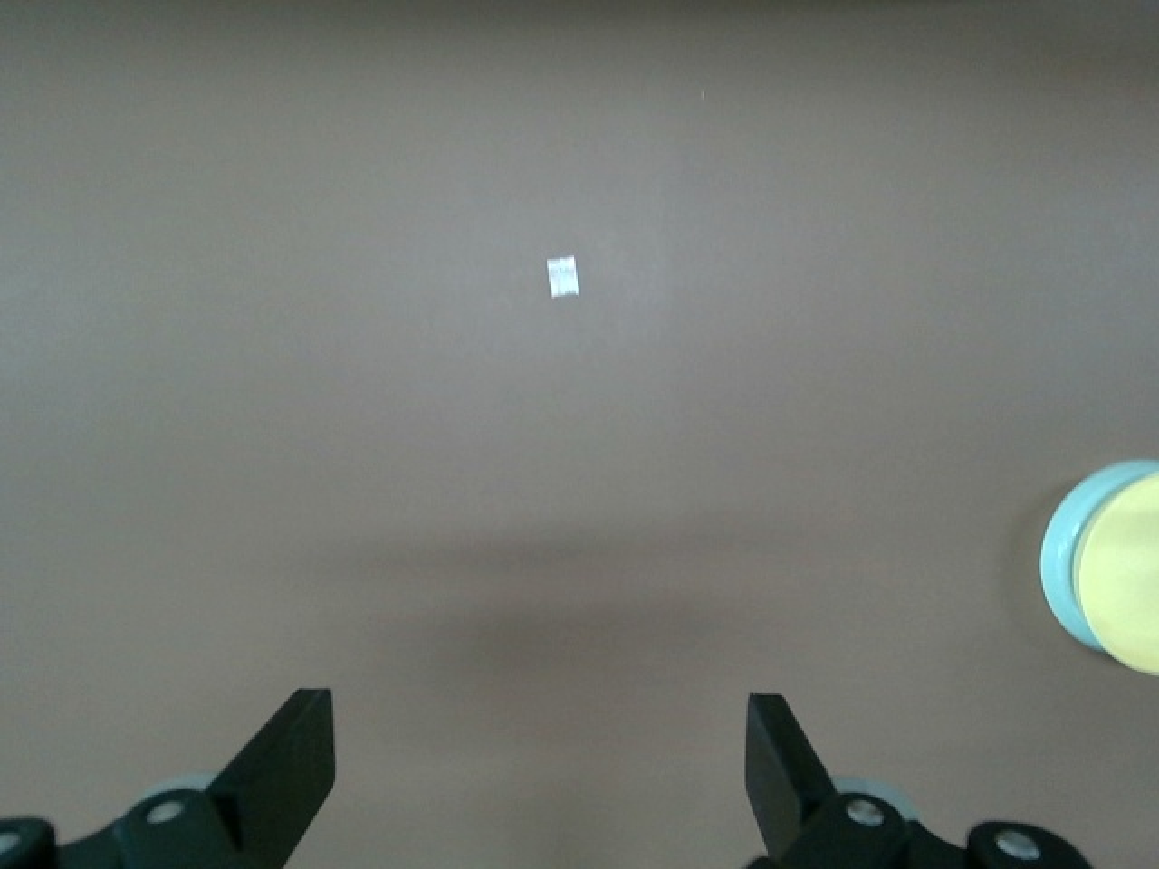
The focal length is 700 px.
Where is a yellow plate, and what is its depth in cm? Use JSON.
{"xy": [1116, 578], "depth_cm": 60.7}
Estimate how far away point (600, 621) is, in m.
0.632
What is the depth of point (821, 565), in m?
0.631
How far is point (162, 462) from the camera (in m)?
0.610
